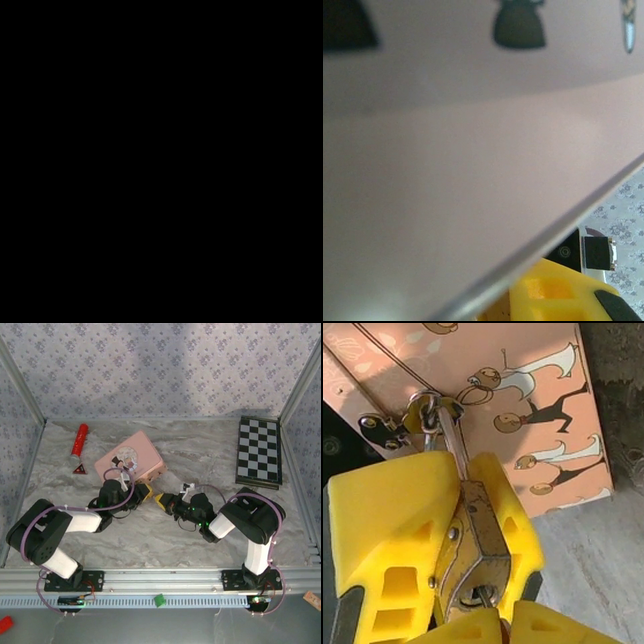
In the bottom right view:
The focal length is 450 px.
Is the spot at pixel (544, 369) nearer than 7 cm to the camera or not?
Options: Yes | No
No
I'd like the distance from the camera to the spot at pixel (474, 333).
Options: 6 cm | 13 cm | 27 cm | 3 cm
13 cm
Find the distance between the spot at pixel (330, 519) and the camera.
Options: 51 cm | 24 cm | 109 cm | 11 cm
11 cm
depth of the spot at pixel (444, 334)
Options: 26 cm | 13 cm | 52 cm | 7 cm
13 cm
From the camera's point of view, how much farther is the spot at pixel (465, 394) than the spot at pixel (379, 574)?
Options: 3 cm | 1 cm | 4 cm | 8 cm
4 cm
